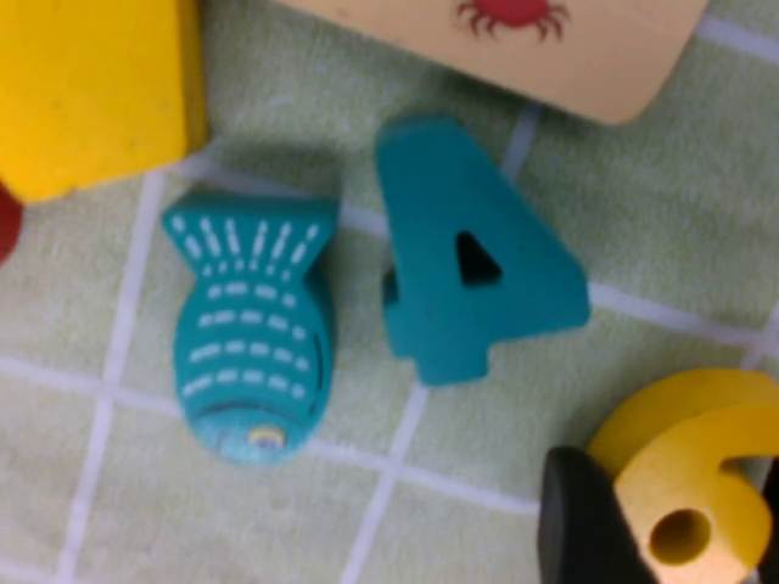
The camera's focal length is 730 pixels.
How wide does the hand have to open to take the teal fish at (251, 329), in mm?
25 millimetres
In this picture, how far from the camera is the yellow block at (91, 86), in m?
0.102 metres
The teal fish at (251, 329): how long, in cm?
4.4 centimetres
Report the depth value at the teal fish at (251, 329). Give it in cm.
11.7 centimetres
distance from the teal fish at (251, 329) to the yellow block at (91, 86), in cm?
4.2 centimetres
